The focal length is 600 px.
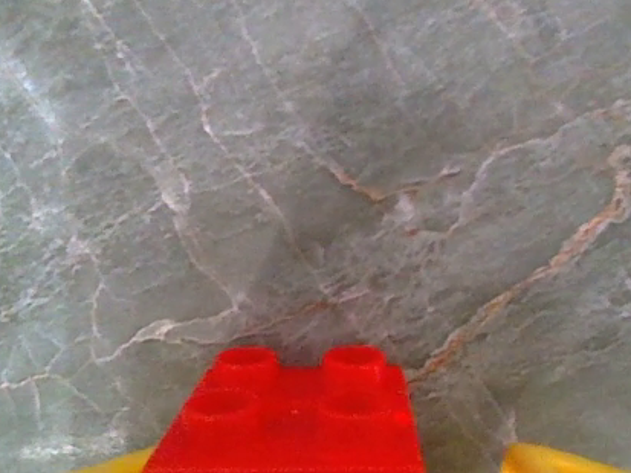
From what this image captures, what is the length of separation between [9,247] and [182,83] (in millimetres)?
38

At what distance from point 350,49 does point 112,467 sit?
6.7 centimetres

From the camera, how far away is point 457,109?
0.088m

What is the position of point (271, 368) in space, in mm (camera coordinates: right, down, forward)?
(-6, 19, 88)

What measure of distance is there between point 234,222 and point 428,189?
0.098 feet

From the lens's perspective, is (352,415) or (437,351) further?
(437,351)

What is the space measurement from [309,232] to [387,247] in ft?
0.040

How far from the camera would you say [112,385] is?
98 mm

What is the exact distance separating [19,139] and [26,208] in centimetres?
1.0

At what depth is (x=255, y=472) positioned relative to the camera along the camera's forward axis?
65 mm

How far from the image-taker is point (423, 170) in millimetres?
89

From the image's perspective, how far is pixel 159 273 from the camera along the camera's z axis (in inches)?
3.73

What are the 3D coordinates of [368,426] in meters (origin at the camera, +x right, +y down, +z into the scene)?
(0.007, 0.023, 0.072)

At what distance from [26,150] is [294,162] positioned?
4.1 centimetres

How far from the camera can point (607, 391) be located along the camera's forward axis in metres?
0.092

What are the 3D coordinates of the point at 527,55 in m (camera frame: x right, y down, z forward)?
(0.031, -0.026, 0.086)

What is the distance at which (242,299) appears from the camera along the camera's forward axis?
9.4cm

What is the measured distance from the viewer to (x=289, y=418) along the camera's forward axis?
2.99 inches

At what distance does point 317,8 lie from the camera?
0.286 feet

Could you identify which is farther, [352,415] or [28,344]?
[28,344]
